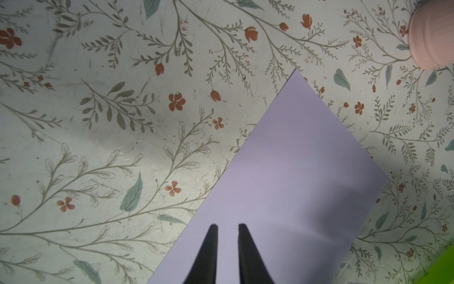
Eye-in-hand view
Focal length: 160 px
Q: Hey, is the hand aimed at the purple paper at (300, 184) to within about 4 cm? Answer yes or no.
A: no
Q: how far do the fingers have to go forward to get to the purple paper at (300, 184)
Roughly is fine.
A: It's 9 cm.
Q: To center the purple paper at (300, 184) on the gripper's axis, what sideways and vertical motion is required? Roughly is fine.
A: You'd move 9 cm right and 5 cm down.
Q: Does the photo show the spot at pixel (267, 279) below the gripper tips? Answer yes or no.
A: Yes.
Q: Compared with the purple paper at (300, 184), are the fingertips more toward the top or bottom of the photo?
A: The fingertips are closer to the bottom edge than the purple paper at (300, 184).
